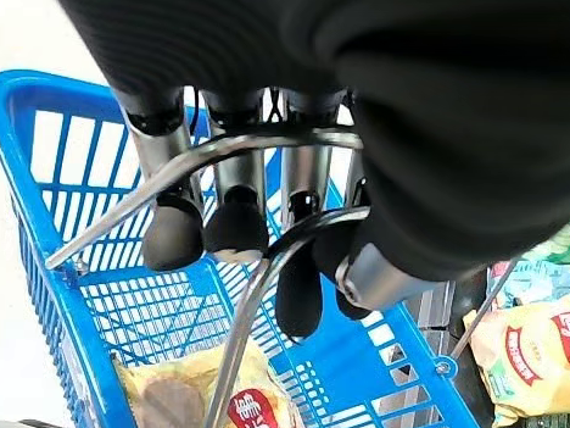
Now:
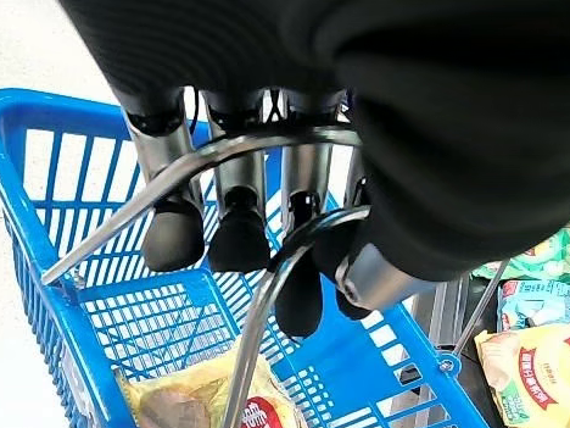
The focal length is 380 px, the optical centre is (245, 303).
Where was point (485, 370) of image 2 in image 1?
[473, 349]
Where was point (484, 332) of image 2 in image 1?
[472, 312]
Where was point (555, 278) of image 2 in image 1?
[543, 258]
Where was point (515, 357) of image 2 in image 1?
[503, 336]
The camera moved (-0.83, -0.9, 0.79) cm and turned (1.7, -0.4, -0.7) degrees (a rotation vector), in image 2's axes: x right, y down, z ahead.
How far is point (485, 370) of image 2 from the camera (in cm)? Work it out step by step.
Same point in image 1: (473, 349)
Lens distortion: small
Corrected for the turn = (473, 349) rotated by (-1.7, 0.4, 0.7) degrees = (477, 364)
Parallax in x = 477 − 485 = -8 px, too small to triangulate
Depth ≈ 65.5 cm
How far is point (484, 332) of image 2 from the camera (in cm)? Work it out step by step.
Same point in image 1: (472, 312)
Lens distortion: small
Corrected for the turn = (472, 312) rotated by (-1.7, 0.4, 0.7) degrees = (476, 326)
Parallax in x = 476 − 484 = -8 px, too small to triangulate
Depth ≈ 71.0 cm
